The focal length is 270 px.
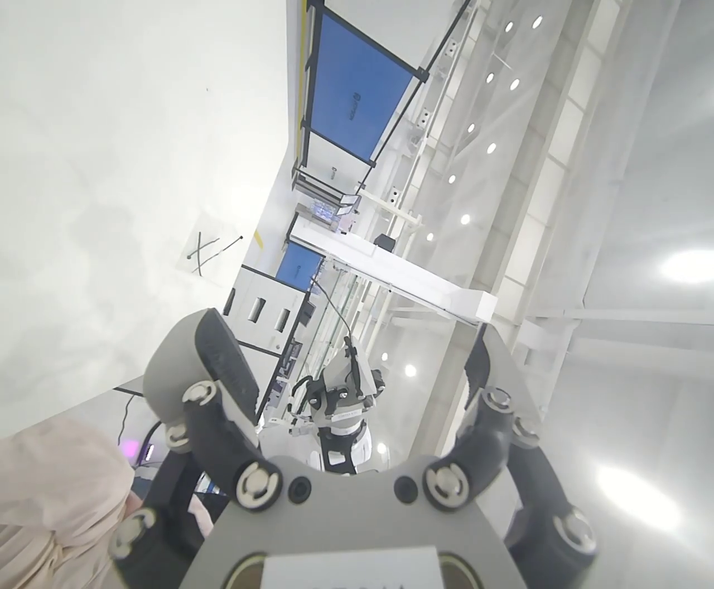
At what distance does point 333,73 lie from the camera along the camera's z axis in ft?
7.04

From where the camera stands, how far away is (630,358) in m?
2.54

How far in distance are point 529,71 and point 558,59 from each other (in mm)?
407

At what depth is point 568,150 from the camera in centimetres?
343.2

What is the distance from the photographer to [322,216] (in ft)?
12.21

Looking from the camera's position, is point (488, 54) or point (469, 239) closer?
point (469, 239)

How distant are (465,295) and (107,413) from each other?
12.783 feet

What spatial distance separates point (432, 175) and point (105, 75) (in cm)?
591.1

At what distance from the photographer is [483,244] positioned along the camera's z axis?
3987 mm

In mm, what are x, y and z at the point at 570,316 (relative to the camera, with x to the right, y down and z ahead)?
(2726, 47, 3119)

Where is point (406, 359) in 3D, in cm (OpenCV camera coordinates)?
(103.4, 90.8, 486.2)

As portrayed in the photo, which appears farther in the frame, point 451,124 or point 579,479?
point 451,124

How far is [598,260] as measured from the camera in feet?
9.78

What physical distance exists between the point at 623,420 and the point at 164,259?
3914 millimetres

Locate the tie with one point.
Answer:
(335, 311)

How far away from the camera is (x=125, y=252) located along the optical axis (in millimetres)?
255

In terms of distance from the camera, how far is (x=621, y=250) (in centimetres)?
278.8
